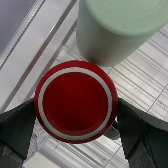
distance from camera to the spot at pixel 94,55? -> 0.152 metres
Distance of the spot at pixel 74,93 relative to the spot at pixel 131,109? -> 0.052 metres
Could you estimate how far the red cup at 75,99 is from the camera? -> 0.127 metres
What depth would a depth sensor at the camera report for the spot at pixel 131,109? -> 0.106 metres
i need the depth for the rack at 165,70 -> 0.251 metres
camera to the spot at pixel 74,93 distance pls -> 0.126 metres
